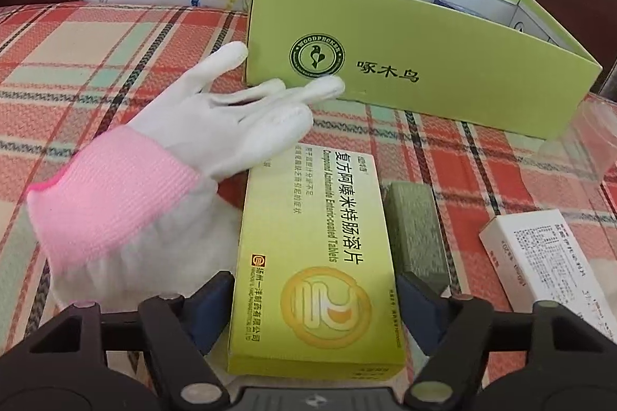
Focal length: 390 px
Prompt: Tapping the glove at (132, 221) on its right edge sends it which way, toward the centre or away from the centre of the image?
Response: away from the centre

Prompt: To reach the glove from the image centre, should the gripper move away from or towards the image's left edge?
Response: towards

